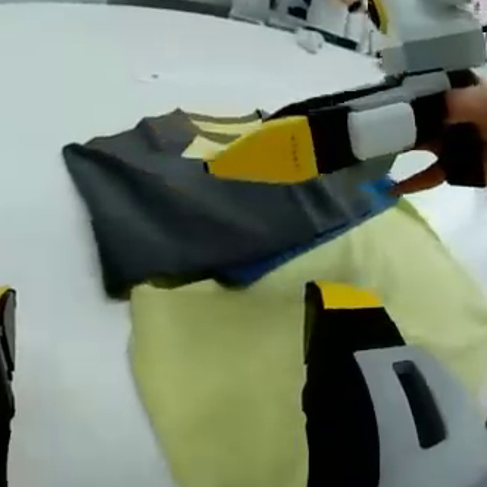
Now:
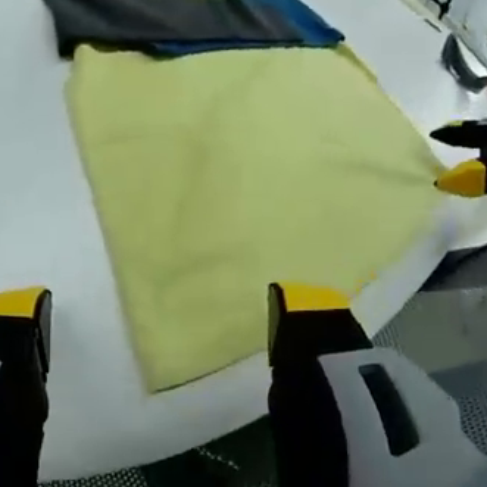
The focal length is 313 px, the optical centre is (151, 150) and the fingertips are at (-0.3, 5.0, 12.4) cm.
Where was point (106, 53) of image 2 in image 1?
[171, 290]
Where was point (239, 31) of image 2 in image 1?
[316, 223]
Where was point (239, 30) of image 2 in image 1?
[316, 221]
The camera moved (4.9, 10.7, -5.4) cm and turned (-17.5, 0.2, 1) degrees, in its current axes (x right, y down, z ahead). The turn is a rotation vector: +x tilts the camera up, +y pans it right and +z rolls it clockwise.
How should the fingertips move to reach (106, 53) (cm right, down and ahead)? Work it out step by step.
Match in image 1: (171, 290)
Lens distortion: too large to triangulate
Depth by eye ≈ 24.3 cm
Right of the camera ≈ -3.6 cm
Down from the camera ≈ -7.8 cm
Offset = (right, down, depth) - fingertips = (-3.6, -7.8, 24.3) - (-0.3, 5.0, 12.4) = (-3.3, -12.8, 11.9) cm
Between the fingers? no
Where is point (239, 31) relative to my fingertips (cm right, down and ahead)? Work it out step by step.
Match in image 1: (316, 223)
Lens distortion: too large to triangulate
Depth by eye ≈ 30.1 cm
Right of the camera ≈ 9.1 cm
Down from the camera ≈ -12.4 cm
Offset = (right, down, depth) - fingertips = (9.1, -12.4, 30.1) - (-0.3, 5.0, 12.4) = (9.4, -17.4, 17.7) cm
Between the fingers? no
